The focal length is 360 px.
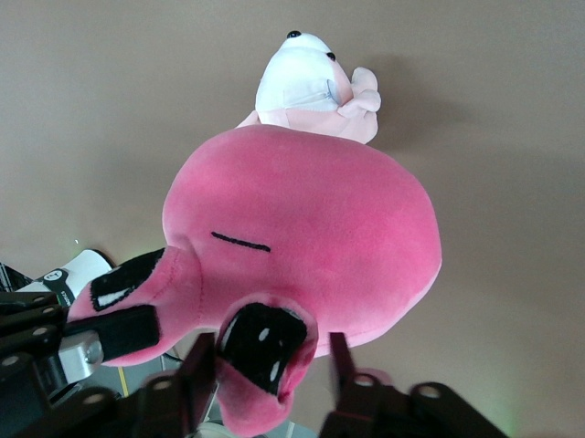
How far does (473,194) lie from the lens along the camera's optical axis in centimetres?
45.8

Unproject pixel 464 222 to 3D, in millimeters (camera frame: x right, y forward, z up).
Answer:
(230, 476, -2)

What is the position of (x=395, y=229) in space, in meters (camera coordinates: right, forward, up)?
(0.051, 0.180, -0.005)

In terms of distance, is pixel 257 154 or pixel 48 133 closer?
pixel 257 154

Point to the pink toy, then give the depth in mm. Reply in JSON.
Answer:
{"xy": [312, 228], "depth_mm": 175}

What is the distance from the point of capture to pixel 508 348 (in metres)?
0.515

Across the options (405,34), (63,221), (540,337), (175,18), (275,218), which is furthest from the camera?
(63,221)

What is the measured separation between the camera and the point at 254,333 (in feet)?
0.481

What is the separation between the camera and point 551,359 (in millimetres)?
493

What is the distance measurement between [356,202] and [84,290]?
14.2cm

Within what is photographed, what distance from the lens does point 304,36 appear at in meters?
0.350

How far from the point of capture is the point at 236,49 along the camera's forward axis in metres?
0.531

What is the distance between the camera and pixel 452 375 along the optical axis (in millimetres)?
578

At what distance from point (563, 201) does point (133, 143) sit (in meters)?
0.722

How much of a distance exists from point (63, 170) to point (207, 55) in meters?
0.548

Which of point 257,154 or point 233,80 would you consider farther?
point 233,80

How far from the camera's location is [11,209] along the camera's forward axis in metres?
1.081

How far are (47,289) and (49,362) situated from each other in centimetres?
80.6
